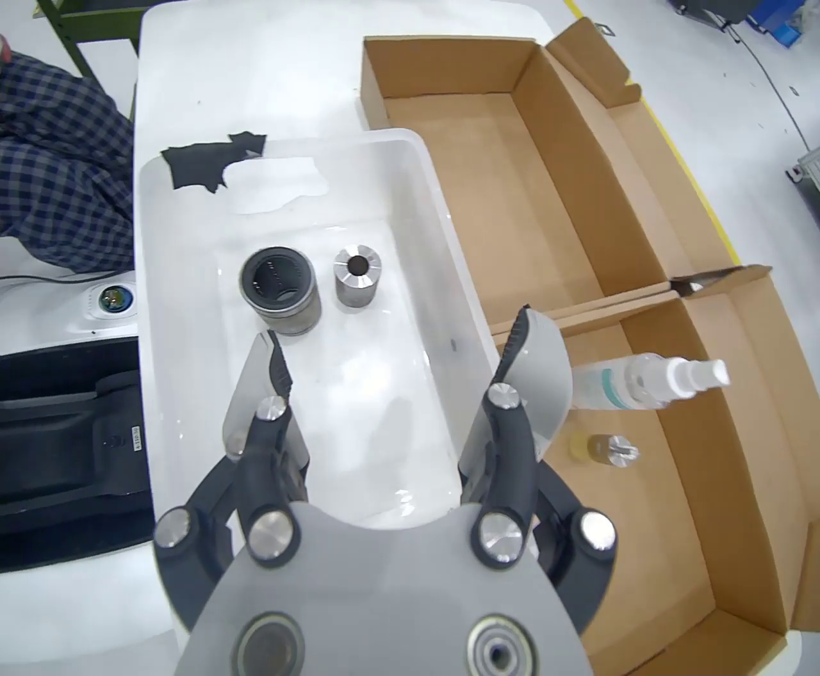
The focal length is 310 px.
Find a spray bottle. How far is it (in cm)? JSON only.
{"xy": [647, 382], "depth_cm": 19.4}
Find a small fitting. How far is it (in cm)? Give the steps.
Pixel: (608, 449)
Edges: (587, 445), (639, 455)
Span in the image = sqrt((639 - 587)^2 + (455 - 445)^2) = 53 px
Real span ≈ 3.9 cm
Depth = focal length * real span / span in the image = 310 * 3.9 / 53 = 22.8 cm
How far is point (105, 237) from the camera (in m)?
0.457
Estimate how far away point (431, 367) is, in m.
0.276
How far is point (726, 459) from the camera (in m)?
0.245
